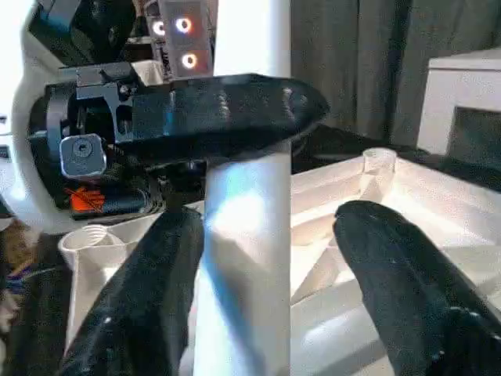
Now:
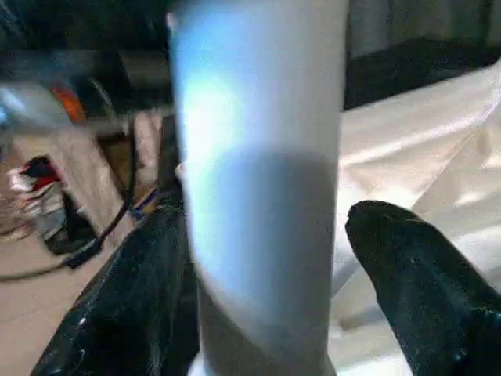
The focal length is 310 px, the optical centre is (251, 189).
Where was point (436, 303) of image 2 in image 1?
on the gripper
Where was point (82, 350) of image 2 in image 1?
on the gripper
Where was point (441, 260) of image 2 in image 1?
on the gripper
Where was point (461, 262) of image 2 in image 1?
on the gripper
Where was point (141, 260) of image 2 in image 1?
on the gripper
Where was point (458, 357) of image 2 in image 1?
on the gripper
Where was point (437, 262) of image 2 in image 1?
on the gripper
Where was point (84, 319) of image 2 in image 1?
on the gripper
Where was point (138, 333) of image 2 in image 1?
on the gripper
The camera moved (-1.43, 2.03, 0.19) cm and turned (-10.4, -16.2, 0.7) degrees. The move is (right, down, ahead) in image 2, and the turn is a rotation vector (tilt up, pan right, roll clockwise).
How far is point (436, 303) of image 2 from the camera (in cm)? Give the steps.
Same point in image 1: it moves with the camera, so can't triangulate
Depth ≈ 6.3 cm
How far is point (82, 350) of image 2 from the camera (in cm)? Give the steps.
Same point in image 1: it moves with the camera, so can't triangulate
Depth ≈ 5.3 cm
